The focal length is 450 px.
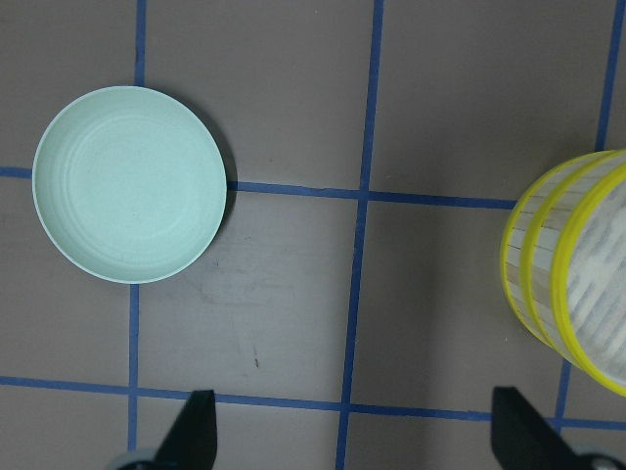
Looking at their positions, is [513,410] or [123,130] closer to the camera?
[513,410]

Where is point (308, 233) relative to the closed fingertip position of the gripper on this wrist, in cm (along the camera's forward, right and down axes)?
(32.8, -2.1, -5.9)

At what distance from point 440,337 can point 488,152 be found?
206 millimetres

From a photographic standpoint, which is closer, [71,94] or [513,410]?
[513,410]

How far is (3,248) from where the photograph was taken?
0.496 m

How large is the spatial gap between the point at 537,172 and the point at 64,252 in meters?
0.501

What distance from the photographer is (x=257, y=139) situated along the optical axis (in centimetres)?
47.7

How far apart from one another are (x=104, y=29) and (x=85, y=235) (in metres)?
0.215

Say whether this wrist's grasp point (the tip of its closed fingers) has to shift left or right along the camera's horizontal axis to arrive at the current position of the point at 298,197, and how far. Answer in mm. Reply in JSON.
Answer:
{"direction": "left", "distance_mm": 32}

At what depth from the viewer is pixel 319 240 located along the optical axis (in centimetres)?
48.9

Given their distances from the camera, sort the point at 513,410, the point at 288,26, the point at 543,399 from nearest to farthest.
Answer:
the point at 513,410, the point at 288,26, the point at 543,399

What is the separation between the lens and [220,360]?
20.02 inches

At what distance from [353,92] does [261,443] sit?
40.3 cm

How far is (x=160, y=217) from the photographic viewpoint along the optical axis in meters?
0.485

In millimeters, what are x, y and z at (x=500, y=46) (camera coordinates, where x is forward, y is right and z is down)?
(461, 187, -192)

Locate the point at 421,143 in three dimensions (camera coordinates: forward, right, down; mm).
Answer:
(475, 109, -95)

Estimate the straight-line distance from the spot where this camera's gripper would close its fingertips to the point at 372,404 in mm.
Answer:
379

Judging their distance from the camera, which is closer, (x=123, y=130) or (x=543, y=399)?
(x=123, y=130)

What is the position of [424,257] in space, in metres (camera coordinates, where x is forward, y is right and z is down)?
(0.489, 0.116, 0.025)

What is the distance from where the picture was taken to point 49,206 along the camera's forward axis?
0.470m

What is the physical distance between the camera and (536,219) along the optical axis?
16.23 inches

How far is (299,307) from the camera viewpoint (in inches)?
19.64

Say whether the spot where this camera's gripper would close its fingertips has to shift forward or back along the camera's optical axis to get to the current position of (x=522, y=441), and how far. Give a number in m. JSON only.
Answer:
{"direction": "back", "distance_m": 0.036}

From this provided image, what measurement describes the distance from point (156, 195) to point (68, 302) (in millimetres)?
158

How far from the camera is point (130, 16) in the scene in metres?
0.464

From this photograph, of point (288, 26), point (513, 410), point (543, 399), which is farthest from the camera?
point (543, 399)

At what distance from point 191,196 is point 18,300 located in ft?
0.760
